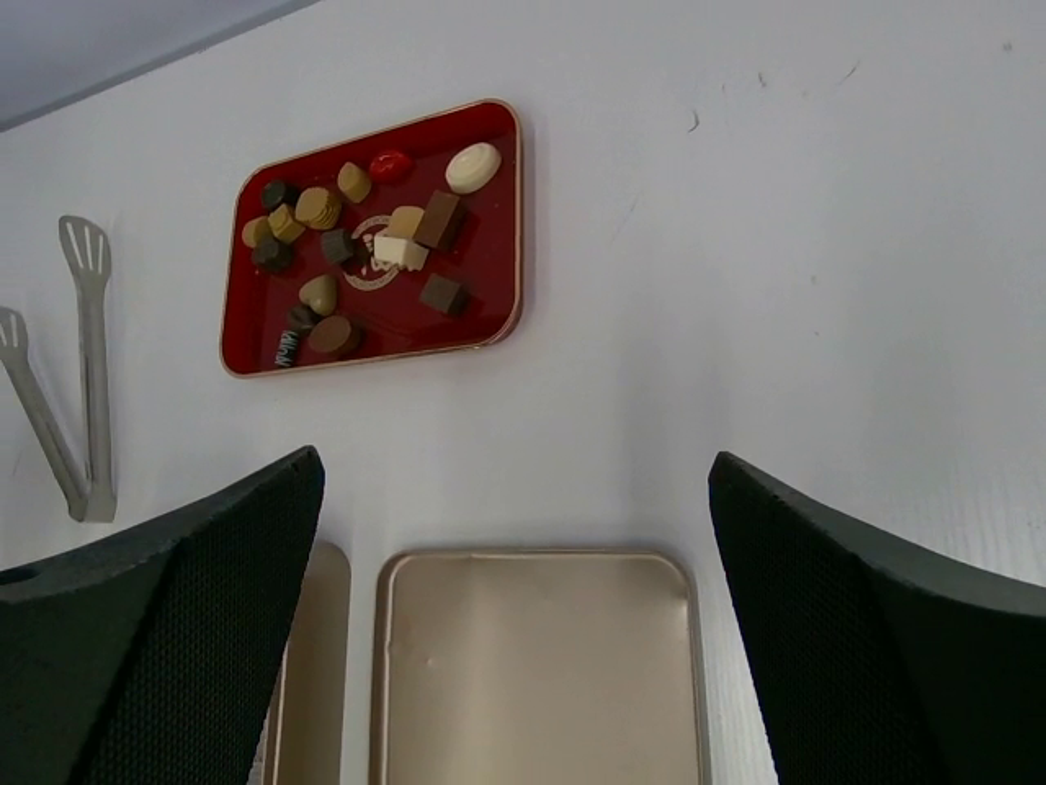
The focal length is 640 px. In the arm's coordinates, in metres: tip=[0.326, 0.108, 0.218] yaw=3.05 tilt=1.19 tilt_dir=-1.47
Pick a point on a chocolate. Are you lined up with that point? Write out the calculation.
Chocolate: pixel (437, 229)
Going straight down, the gripper lands at: (685, 525)
Offset right in the image ≈ -0.139 m
Offset up in the image ≈ 0.185 m
Image right, in the arm's axes = (cos(yaw), sin(yaw)) = (cos(3.05), sin(3.05)) = (-0.996, 0.091)
Image up, in the arm's axes = (-sin(yaw), cos(yaw)) = (-0.091, -0.996)
Move = offset right × image right + offset up × image up = -0.139 × (-0.996, 0.091) + 0.185 × (-0.091, -0.996) = (0.122, -0.197) m
New position = tip + move = (0.326, 0.108) + (0.122, -0.197) = (0.448, -0.089) m
Length of the move = √(0.122² + (-0.197)²) = 0.232 m
Lined up (within 0.02 m)? 0.232 ≥ 0.02, so no
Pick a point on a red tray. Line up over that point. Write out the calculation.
Red tray: pixel (379, 301)
Going straight down, the gripper lands at: (685, 525)
Offset right in the image ≈ -0.194 m
Offset up in the image ≈ 0.153 m
Image right, in the arm's axes = (cos(yaw), sin(yaw)) = (cos(3.05), sin(3.05)) = (-0.996, 0.091)
Image up, in the arm's axes = (-sin(yaw), cos(yaw)) = (-0.091, -0.996)
Move = offset right × image right + offset up × image up = -0.194 × (-0.996, 0.091) + 0.153 × (-0.091, -0.996) = (0.179, -0.170) m
New position = tip + move = (0.326, 0.108) + (0.179, -0.170) = (0.505, -0.062) m
Length of the move = √(0.179² + (-0.170)²) = 0.247 m
Already lined up (within 0.02 m)? 0.247 ≥ 0.02, so no
